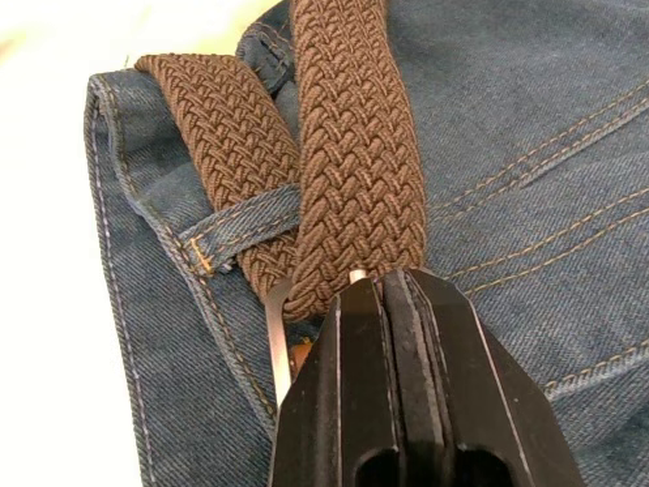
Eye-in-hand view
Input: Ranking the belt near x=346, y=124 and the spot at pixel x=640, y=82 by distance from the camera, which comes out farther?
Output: the spot at pixel x=640, y=82
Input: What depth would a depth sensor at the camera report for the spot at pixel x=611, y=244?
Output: 12cm
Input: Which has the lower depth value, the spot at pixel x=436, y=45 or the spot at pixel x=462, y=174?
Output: the spot at pixel x=462, y=174
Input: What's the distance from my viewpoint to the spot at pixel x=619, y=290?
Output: 11cm
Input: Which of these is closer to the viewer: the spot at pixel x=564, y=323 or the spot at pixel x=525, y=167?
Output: the spot at pixel x=564, y=323
